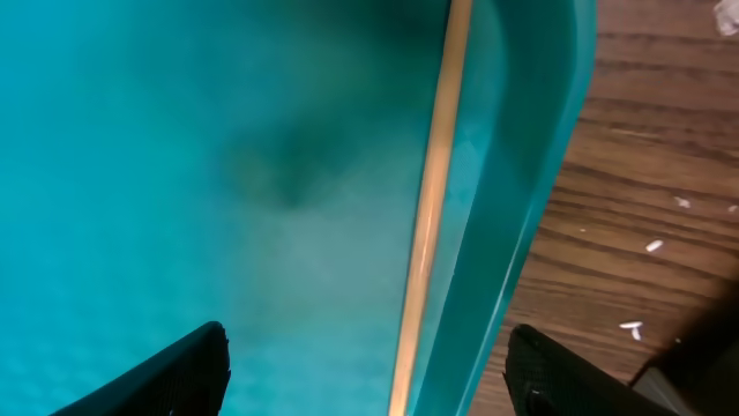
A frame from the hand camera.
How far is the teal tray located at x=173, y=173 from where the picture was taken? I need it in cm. Roughly 11.6 cm from the viewpoint.
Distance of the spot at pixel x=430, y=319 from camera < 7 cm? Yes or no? no
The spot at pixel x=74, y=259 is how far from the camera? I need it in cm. The spot at pixel x=74, y=259 sits about 13.7 cm away.
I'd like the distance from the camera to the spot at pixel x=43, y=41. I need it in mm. Roughly 101 mm from the viewpoint.
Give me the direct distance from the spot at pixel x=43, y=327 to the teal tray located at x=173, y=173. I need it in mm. Straight line: 106 mm.
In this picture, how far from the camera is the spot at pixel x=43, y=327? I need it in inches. Around 6.2 in.
